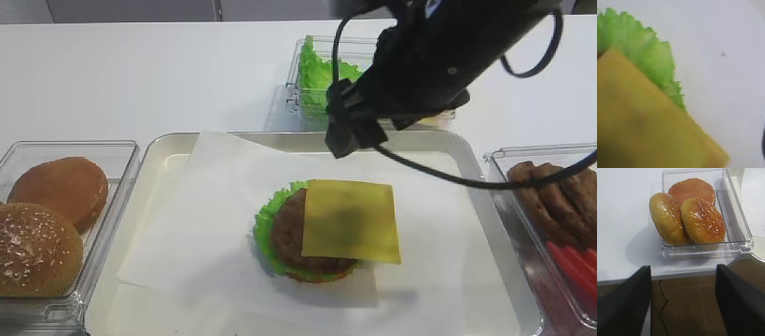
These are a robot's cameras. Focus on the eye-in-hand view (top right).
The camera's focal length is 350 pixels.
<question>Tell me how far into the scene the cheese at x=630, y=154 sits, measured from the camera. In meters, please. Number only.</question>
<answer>0.171</answer>
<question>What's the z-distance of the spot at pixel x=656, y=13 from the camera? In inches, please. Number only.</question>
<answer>8.4</answer>
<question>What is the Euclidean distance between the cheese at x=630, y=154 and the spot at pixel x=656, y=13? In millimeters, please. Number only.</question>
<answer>89</answer>
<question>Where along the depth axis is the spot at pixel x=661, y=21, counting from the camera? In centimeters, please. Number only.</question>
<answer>21.4</answer>
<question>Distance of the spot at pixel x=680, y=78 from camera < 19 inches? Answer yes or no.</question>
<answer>Yes.</answer>
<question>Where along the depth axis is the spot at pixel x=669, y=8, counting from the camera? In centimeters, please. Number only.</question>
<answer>21.4</answer>
